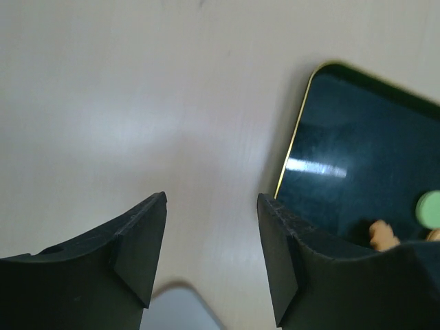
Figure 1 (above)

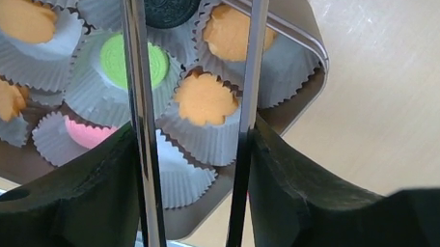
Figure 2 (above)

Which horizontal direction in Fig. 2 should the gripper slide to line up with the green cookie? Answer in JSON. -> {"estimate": "left"}
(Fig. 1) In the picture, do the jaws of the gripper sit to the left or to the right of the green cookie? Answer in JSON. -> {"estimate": "left"}
